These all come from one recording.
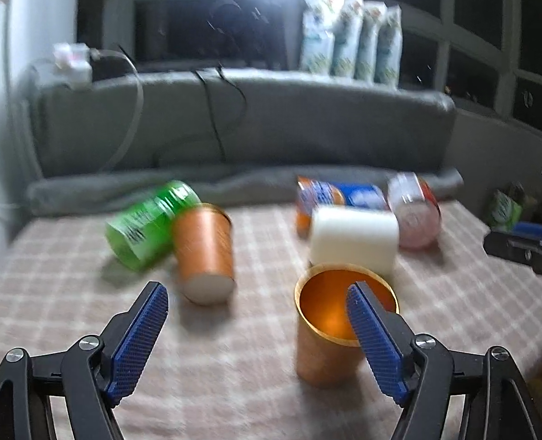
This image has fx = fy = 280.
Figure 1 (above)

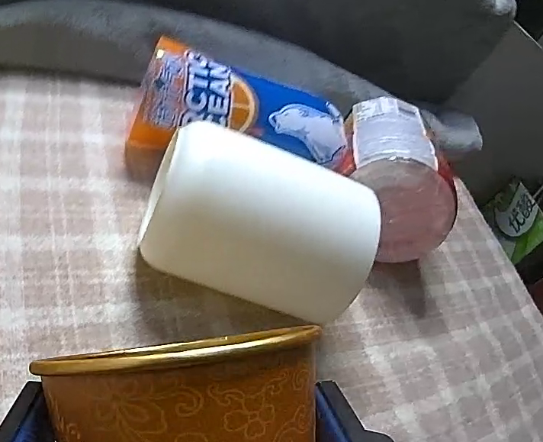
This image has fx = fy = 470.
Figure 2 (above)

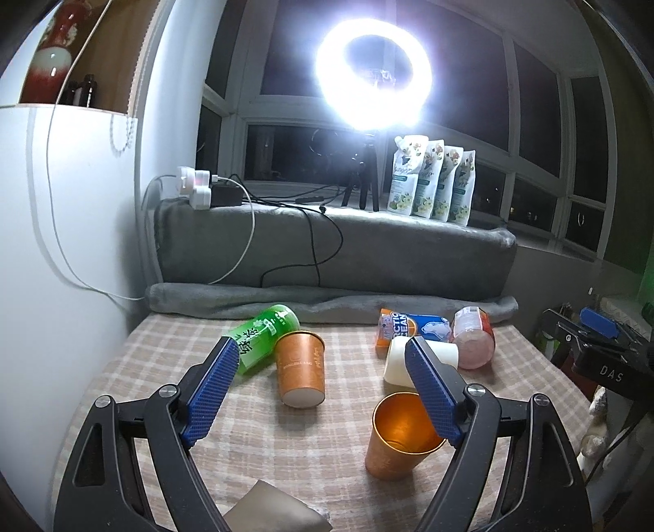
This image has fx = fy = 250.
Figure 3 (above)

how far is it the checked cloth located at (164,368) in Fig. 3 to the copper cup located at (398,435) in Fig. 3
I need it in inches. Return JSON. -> {"estimate_in": 12.9}
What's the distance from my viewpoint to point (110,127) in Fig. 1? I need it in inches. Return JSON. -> {"estimate_in": 15.0}
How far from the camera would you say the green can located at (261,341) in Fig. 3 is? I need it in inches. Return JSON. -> {"estimate_in": 13.0}
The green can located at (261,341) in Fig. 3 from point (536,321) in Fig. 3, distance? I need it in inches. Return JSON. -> {"estimate_in": 33.3}
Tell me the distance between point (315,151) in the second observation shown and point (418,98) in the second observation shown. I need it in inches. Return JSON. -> {"estimate_in": 11.8}
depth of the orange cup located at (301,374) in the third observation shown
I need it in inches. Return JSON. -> {"estimate_in": 10.8}
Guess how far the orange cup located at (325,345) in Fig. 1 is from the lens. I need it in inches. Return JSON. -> {"estimate_in": 6.4}
